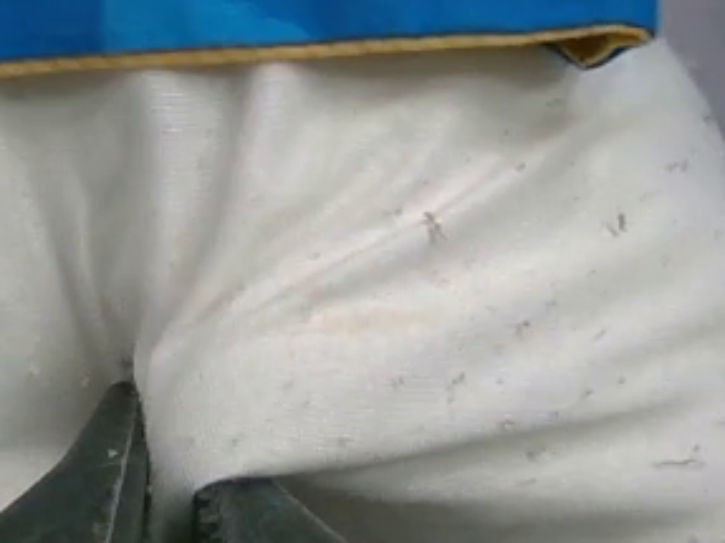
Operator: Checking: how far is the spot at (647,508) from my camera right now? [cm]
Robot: 14.1 cm
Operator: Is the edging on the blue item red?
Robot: No, it's yellowish-tan.
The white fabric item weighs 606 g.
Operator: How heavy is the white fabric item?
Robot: The white fabric item weighs 606 g.
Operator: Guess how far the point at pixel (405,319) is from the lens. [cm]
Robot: 13.7 cm
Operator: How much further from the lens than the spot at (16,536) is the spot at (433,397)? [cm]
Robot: 4.4 cm
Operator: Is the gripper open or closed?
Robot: Partly open, with fabric between the fingers.
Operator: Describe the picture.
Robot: Dark gripper fingers press into creased, off-white fabric scattered with dark specks, below a blue item with a yellowish-tan edge.
